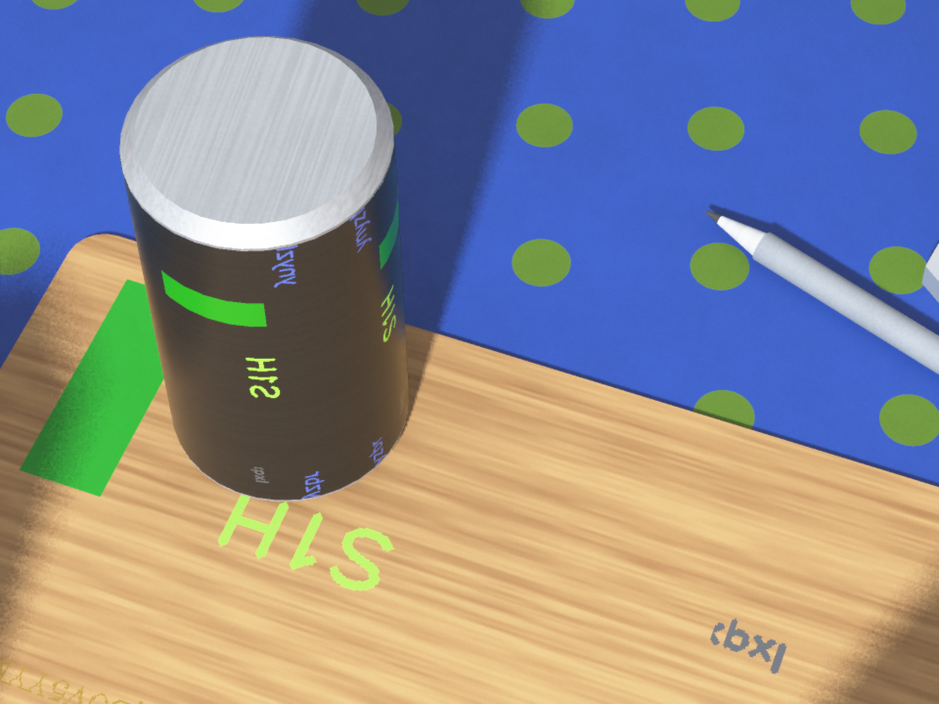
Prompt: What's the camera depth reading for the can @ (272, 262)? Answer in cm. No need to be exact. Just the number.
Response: 59

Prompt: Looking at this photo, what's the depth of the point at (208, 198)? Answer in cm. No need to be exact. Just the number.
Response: 59

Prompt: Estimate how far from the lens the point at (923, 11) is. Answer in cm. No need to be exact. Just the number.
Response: 78

